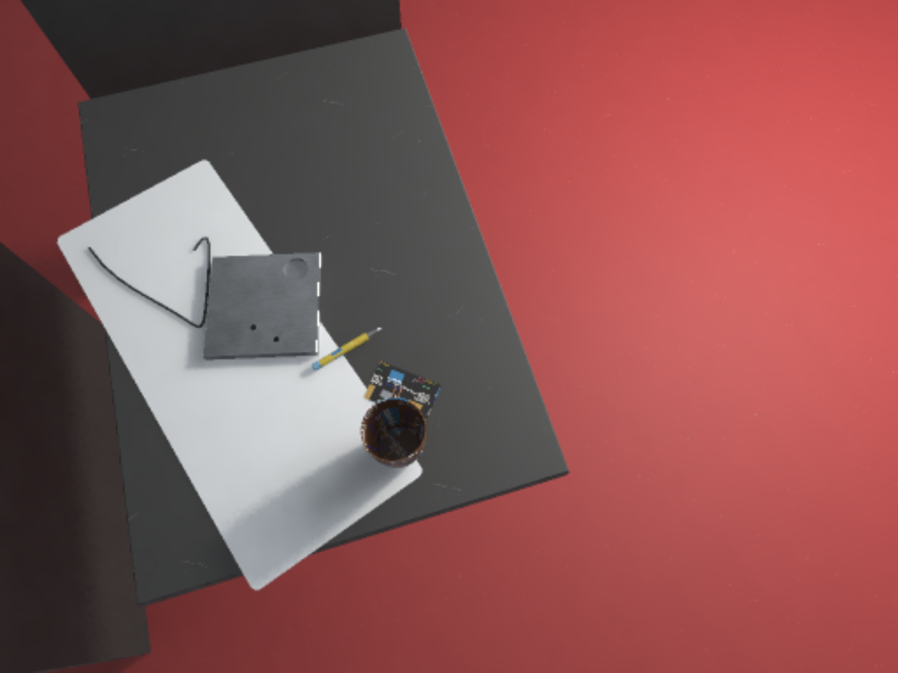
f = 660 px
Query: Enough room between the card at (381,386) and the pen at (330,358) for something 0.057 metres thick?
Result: No
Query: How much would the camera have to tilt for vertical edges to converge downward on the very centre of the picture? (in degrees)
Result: 22
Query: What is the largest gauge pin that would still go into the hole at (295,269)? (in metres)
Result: 0.034
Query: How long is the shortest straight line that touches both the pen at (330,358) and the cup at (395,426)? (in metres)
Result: 0.114
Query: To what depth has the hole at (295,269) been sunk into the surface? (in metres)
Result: 0.006
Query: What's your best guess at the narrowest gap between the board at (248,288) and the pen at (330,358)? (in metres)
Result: 0.008
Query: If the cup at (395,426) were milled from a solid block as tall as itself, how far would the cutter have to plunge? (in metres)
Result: 0.090
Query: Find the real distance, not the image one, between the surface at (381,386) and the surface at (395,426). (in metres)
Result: 0.058
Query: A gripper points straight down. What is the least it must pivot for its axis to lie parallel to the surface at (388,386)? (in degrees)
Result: 90
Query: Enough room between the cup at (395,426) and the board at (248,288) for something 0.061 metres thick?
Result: Yes
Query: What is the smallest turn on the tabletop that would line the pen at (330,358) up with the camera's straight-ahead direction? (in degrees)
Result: 57
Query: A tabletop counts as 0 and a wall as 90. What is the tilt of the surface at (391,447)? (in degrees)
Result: 0
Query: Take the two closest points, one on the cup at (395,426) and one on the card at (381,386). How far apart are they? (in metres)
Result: 0.015
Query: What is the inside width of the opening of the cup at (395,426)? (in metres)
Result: 0.071
